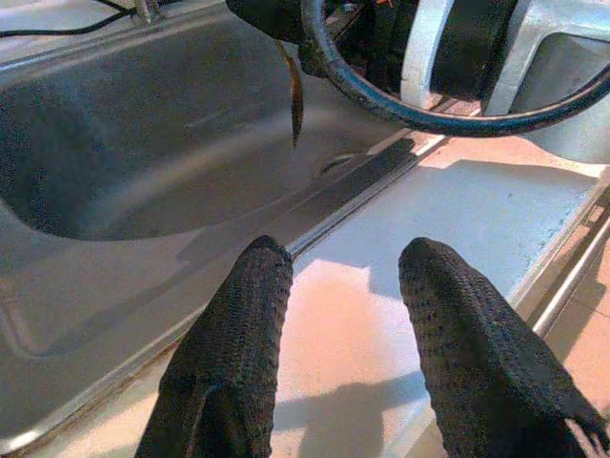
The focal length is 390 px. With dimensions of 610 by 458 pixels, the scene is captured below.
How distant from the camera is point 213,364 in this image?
0.06 m

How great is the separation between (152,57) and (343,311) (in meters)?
0.43

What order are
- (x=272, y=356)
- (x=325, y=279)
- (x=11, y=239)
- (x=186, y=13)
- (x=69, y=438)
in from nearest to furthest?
1. (x=272, y=356)
2. (x=69, y=438)
3. (x=325, y=279)
4. (x=11, y=239)
5. (x=186, y=13)

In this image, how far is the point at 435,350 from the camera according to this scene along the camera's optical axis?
0.248ft

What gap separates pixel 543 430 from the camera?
2.07 inches

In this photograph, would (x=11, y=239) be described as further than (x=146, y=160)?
No

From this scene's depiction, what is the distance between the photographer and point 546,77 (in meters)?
0.13

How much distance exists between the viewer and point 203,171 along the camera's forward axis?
0.52 m

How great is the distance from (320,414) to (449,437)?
0.151ft

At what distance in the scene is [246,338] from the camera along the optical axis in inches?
2.58

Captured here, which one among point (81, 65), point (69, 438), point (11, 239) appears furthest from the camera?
point (81, 65)

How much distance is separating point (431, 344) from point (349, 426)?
43 millimetres

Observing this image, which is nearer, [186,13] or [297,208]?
[297,208]

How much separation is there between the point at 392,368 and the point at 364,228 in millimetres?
59

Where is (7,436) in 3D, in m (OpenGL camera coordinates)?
(-0.077, -0.053, -0.098)

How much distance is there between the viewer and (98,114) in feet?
1.38

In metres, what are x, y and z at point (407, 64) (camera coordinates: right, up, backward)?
(0.036, 0.060, -0.139)

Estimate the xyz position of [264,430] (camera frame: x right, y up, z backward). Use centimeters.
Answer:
(-0.7, -3.4, -6.5)

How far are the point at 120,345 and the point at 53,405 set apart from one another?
0.070ft

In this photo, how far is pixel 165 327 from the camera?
118mm

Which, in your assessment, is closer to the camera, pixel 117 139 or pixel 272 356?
pixel 272 356

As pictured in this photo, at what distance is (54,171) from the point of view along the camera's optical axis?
392 millimetres

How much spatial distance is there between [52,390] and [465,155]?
18.3 cm
